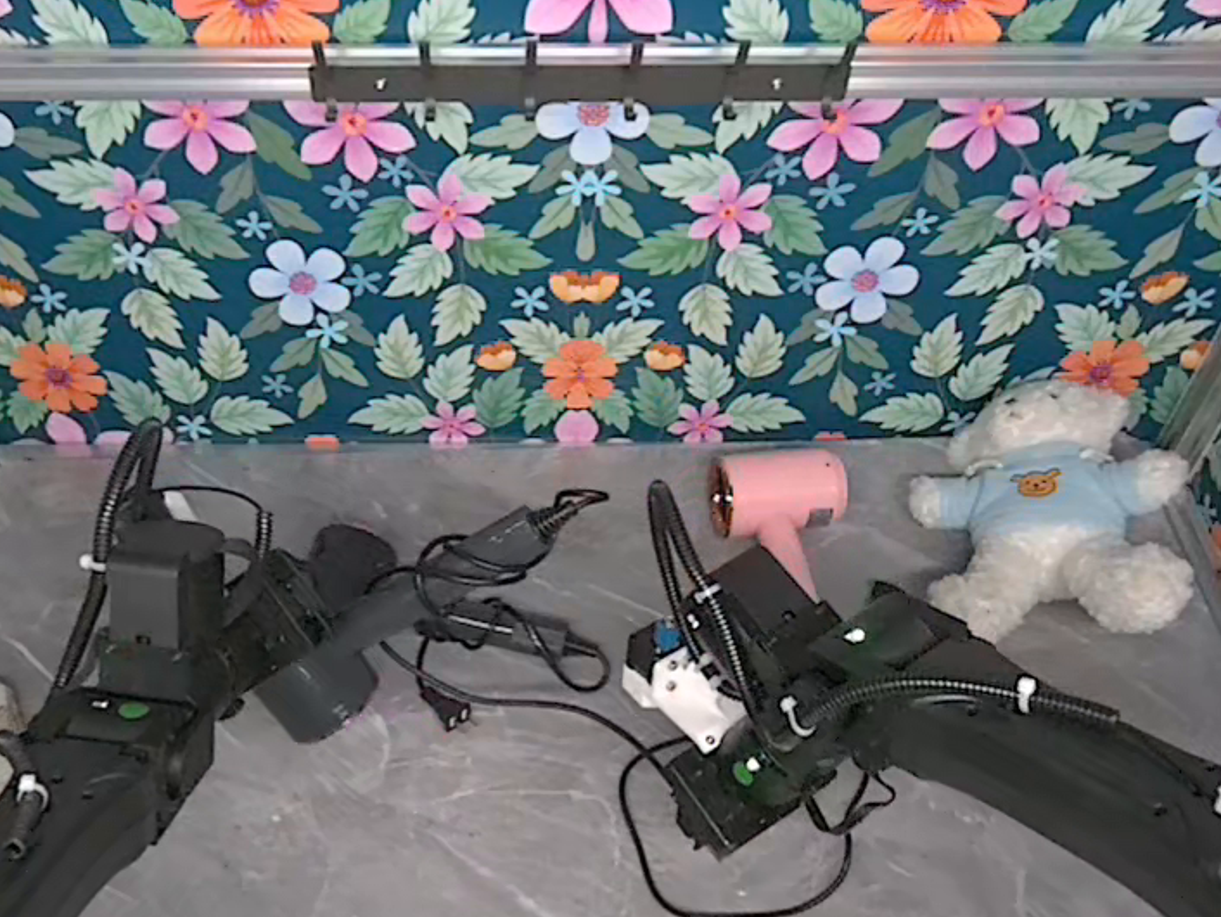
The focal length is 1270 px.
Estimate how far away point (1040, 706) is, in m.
0.56
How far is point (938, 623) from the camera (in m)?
0.64
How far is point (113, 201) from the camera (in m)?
1.06
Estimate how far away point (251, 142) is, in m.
1.01
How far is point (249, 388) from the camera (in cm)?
120.8
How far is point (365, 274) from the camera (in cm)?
111.3
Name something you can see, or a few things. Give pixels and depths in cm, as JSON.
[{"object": "black hook rail", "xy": [426, 83], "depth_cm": 93.4}]
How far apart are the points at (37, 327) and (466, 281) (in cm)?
39.3
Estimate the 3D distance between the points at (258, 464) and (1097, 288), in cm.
78.4
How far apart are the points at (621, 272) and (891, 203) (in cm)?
23.3
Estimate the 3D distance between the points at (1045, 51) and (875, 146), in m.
0.14
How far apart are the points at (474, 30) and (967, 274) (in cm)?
48.6
